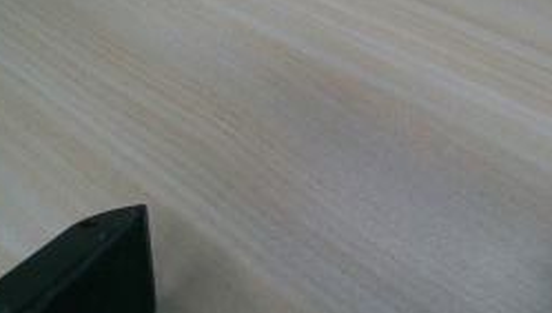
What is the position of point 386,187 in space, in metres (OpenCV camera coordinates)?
(0.026, 0.007, 0.109)

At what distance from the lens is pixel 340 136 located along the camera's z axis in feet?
0.385

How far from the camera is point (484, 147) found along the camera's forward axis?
111 millimetres

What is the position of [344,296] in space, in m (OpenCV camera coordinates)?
(0.014, 0.029, 0.098)

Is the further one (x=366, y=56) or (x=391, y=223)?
(x=366, y=56)

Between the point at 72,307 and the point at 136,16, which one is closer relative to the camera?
the point at 72,307

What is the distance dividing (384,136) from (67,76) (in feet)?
0.279

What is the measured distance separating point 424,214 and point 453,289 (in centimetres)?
1.8

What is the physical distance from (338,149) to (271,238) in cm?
2.7

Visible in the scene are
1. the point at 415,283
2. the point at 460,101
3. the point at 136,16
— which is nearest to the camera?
the point at 415,283

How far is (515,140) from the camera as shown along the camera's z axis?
0.365ft

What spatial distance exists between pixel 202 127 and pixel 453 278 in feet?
0.227

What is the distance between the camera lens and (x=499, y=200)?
0.104m

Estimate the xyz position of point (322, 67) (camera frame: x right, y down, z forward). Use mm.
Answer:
(13, -23, 128)

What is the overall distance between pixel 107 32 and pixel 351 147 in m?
0.077

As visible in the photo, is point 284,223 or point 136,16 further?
point 136,16

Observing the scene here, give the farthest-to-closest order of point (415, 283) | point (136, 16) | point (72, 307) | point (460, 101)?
point (136, 16), point (460, 101), point (415, 283), point (72, 307)

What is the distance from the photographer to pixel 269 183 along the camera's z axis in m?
0.113

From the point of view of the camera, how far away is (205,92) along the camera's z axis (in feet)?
0.420

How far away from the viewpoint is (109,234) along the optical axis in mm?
76

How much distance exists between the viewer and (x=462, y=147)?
11.2 centimetres

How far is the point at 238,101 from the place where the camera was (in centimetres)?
12.6
